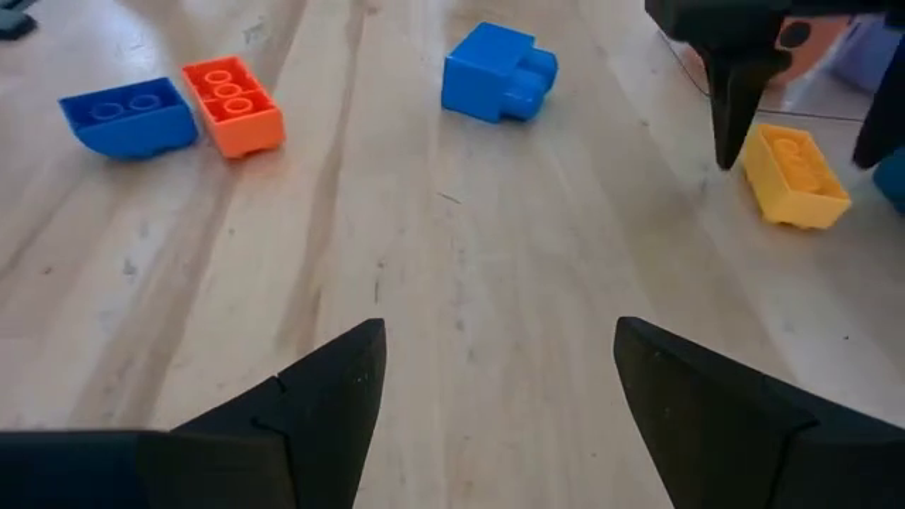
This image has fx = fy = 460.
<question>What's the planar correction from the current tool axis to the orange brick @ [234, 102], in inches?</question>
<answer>4.8 inches left, then 1.9 inches up</answer>
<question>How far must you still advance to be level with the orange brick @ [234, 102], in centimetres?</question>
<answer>Around 14.9 centimetres</answer>
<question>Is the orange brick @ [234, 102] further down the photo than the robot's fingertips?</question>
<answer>No</answer>
